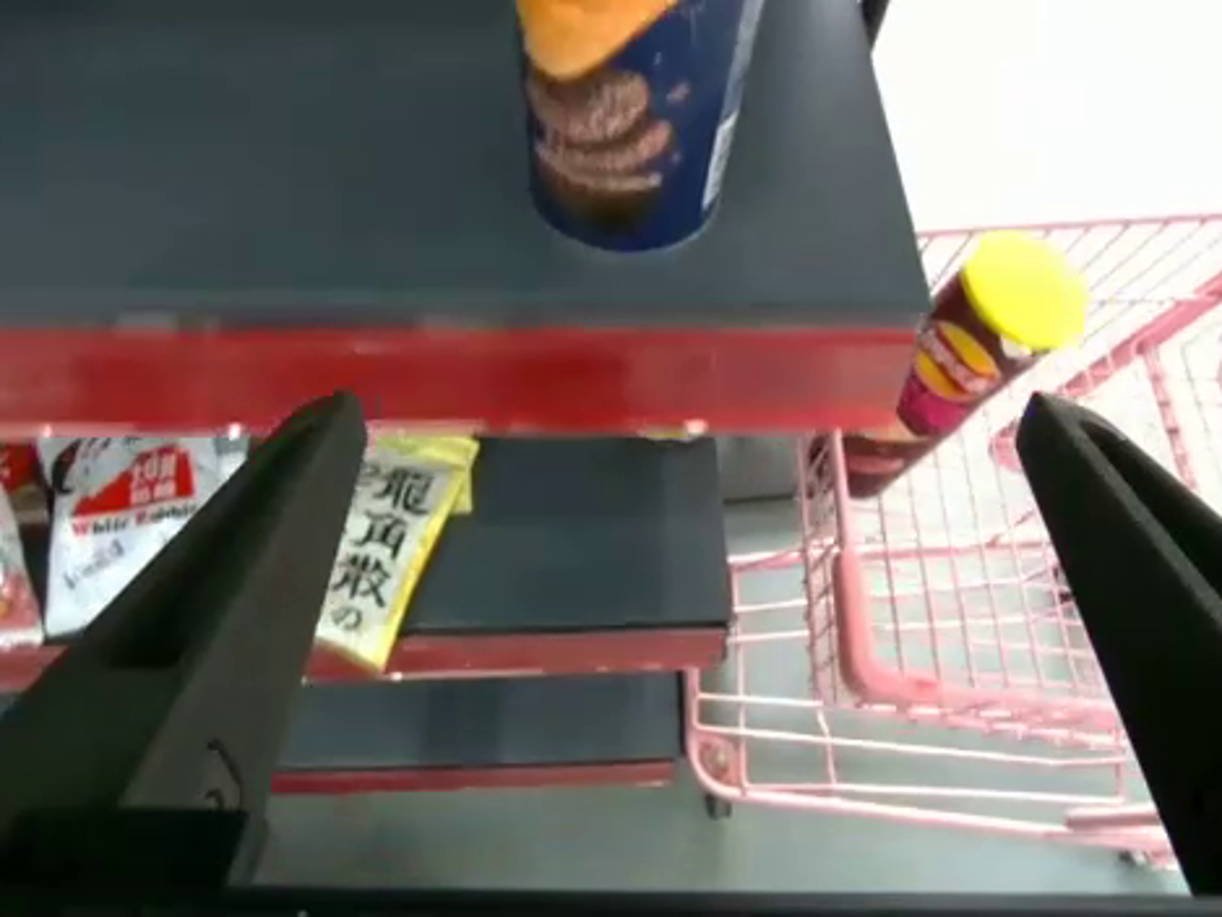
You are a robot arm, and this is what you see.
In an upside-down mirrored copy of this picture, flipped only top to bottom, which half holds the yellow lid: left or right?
right
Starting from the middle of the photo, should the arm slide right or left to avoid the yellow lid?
left
